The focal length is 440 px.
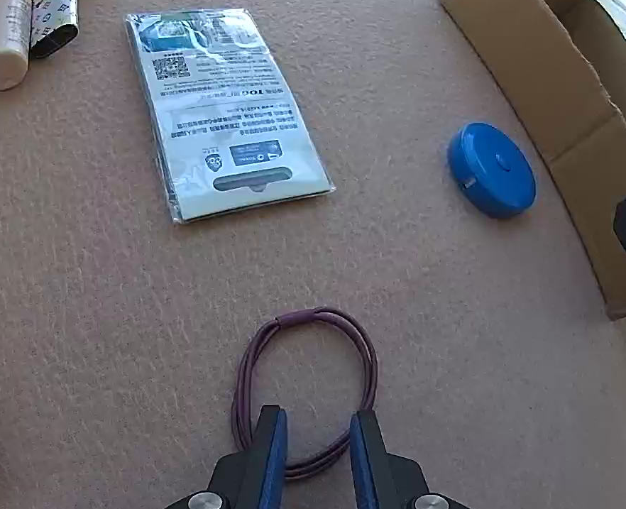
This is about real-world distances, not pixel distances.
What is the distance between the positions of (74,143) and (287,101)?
82 millimetres

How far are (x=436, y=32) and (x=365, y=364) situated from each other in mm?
219

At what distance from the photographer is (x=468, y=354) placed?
0.531 ft

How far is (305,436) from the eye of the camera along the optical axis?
4.98 inches

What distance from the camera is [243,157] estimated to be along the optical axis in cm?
15.1

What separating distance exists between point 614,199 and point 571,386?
0.104 metres

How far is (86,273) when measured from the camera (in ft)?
0.397

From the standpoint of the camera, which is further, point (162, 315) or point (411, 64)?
point (411, 64)

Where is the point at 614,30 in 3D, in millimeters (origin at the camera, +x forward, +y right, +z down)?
(288, 267, -213)

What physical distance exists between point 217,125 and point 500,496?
178 mm

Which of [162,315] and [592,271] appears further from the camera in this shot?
[592,271]

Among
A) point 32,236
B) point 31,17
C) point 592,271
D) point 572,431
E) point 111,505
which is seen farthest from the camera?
point 592,271

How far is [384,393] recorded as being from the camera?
142mm

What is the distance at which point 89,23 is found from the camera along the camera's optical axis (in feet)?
0.515

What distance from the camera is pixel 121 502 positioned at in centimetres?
9.9

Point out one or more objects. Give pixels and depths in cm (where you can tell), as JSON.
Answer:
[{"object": "purple hair band", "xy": [306, 389]}, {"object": "desk", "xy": [103, 275], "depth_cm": 12.3}]

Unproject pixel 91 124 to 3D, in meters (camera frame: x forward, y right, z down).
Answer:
(0.140, -0.080, -0.049)

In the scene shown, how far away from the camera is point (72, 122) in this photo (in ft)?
0.451
